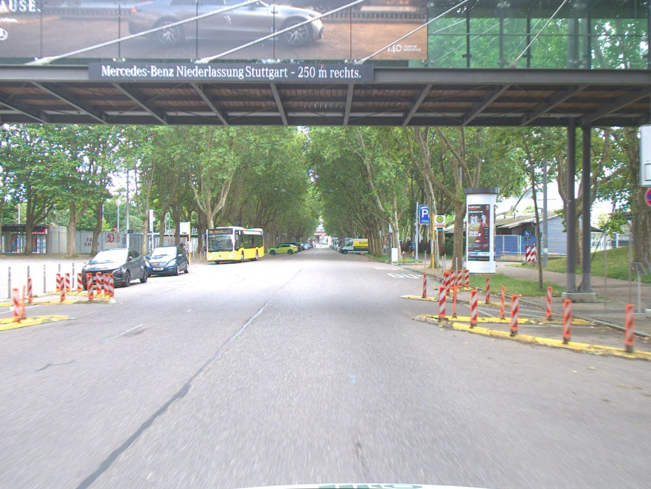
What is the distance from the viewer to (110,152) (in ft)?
201

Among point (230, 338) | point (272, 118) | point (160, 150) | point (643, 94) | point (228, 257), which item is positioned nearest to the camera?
point (230, 338)

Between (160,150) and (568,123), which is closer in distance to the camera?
(568,123)

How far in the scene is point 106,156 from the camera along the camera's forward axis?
2431 inches

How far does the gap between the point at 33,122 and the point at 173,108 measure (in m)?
4.51

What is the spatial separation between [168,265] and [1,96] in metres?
20.0

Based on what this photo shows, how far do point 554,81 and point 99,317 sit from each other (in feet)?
35.8

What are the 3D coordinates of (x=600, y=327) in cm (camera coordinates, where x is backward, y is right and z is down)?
(-1325, 558, 160)

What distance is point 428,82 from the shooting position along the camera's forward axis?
46.0ft

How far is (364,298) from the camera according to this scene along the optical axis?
1887 centimetres

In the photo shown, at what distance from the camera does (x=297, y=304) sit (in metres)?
16.8

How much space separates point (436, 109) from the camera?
1764cm

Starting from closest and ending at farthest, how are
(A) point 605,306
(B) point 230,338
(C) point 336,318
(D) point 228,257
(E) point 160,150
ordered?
(B) point 230,338, (C) point 336,318, (A) point 605,306, (D) point 228,257, (E) point 160,150

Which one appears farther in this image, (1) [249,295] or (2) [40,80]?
(1) [249,295]

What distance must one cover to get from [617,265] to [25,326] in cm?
2984

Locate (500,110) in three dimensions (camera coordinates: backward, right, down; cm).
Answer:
(-1773, 475, -347)

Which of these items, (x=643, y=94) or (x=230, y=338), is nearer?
(x=230, y=338)

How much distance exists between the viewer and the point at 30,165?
60.3 metres

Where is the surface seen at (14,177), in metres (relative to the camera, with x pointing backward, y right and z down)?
(-61.34, -28.87, -5.96)

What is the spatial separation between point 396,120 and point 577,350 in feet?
33.8

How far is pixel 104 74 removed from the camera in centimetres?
1381

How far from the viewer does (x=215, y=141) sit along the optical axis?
65.3 meters

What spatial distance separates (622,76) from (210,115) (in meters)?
10.8
